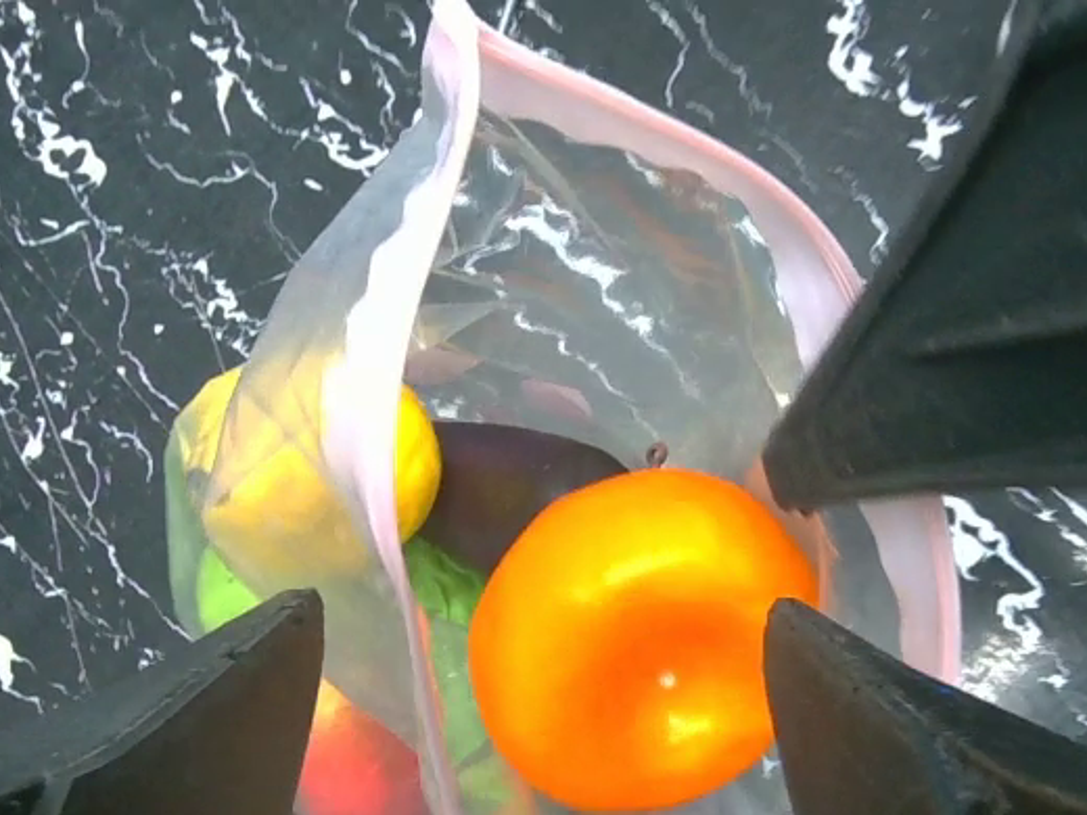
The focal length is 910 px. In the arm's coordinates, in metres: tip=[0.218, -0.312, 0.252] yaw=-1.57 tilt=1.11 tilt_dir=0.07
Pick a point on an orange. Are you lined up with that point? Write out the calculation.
Orange: pixel (644, 573)
Spot straight below the gripper: (563, 636)
Gap right in the picture ≈ 0.016 m
Gap up in the picture ≈ 0.012 m
Picture right, in the arm's axes = (cos(yaw), sin(yaw)) = (cos(-1.57), sin(-1.57)) = (0.001, -1.000)
Picture up, in the arm's axes = (-sin(yaw), cos(yaw)) = (1.000, 0.001)
Move = gap right * picture right + gap up * picture up = 0.016 * (0.001, -1.000) + 0.012 * (1.000, 0.001) = (0.012, -0.016) m
New position = tip + move = (0.218, -0.312) + (0.012, -0.016) = (0.230, -0.328) m
Length of the move = sqrt(0.012^2 + (-0.016)^2) = 0.02000 m
Lined up (within 0.02 m)? 0.02000 >= 0.02, so no
